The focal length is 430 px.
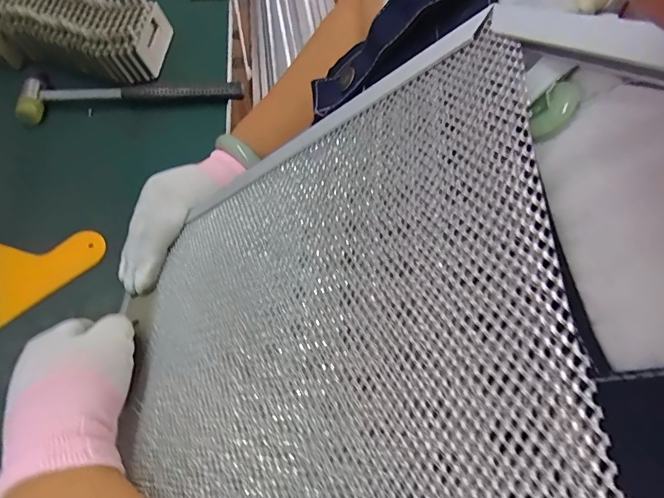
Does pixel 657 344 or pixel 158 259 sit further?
pixel 158 259

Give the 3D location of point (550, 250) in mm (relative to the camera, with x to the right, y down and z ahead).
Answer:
(63, 0, 126)

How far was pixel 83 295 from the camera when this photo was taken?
14.61 inches

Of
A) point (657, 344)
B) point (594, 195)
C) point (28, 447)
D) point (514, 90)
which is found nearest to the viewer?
point (657, 344)

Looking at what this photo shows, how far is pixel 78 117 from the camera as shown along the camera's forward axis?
457mm

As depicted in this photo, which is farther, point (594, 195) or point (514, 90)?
point (514, 90)

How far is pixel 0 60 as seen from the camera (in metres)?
0.47

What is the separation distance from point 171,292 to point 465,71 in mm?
259

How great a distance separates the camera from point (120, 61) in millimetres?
450

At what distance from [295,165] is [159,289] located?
166mm

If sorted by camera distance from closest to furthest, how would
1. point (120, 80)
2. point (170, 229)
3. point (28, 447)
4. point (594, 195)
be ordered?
point (594, 195)
point (28, 447)
point (170, 229)
point (120, 80)

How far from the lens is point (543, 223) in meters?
0.13

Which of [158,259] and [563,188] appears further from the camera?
[158,259]

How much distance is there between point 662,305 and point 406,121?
12.2 cm

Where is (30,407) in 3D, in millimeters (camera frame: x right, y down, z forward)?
(-162, 85, 228)

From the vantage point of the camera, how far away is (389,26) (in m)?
0.22

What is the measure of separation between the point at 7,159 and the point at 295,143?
0.40m

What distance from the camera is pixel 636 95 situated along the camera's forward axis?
0.415 ft

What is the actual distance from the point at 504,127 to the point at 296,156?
0.420 feet

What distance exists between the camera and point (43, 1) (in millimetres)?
462

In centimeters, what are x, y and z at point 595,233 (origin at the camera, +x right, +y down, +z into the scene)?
(7.3, -0.4, 12.2)

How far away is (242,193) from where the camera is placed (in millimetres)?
285
